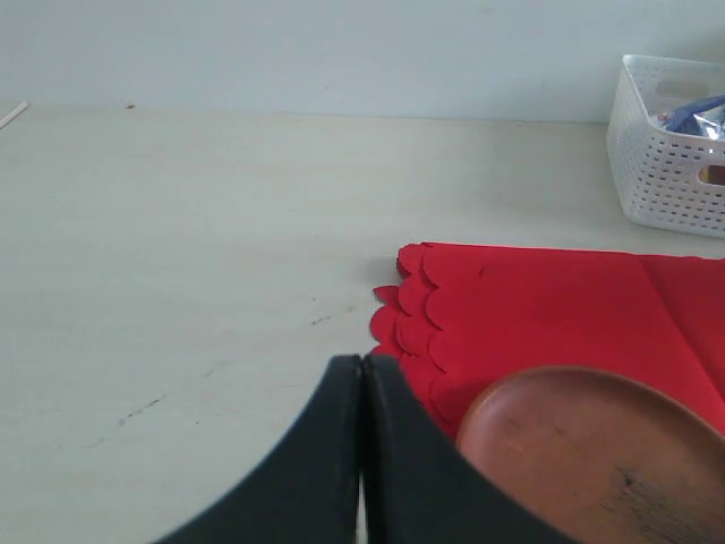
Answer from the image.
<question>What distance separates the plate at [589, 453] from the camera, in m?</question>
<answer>approx. 0.286 m</answer>
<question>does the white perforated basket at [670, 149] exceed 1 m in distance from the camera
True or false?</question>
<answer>false</answer>
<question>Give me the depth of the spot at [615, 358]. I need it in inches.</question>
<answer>approx. 13.7 in</answer>
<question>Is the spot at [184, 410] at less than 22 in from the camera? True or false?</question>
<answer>true</answer>
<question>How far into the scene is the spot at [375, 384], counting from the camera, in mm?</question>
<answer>approx. 100 mm</answer>
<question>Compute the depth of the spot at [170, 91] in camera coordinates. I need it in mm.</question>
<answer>approx. 622 mm</answer>
